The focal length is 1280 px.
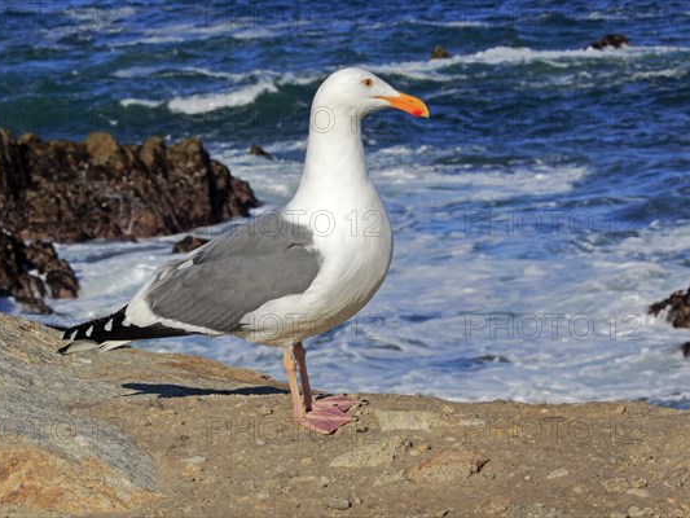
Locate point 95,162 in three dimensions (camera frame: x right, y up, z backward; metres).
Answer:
(-3.45, 1.33, -17.69)

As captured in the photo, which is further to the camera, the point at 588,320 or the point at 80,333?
the point at 588,320

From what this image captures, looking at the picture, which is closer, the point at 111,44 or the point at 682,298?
the point at 682,298

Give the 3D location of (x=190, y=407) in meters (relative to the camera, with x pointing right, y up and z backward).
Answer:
(-0.79, -0.76, -6.52)

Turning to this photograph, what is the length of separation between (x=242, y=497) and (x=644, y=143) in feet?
62.3

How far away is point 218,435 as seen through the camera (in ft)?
19.9

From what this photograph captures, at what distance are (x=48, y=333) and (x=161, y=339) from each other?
5.18 meters

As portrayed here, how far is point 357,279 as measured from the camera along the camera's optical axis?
6.00 metres

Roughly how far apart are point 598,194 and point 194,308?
45.5 ft

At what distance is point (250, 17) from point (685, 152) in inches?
818

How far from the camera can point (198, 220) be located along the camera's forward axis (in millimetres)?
17763

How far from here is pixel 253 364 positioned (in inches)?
499

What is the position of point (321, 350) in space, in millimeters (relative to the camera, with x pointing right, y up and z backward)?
(-237, -927, -13014)

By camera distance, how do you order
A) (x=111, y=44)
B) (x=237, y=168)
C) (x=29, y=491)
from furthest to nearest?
1. (x=111, y=44)
2. (x=237, y=168)
3. (x=29, y=491)

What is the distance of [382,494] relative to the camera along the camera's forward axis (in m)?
5.34

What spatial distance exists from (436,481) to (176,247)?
428 inches

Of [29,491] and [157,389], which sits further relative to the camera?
[157,389]

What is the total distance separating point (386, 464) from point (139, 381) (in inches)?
83.0

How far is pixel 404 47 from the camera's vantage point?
121 feet

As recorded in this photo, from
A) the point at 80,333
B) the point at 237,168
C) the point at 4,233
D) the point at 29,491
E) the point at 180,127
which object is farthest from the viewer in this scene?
the point at 180,127

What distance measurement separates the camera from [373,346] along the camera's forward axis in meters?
13.1

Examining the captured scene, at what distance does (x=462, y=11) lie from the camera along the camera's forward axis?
139ft

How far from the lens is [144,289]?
6.52 metres
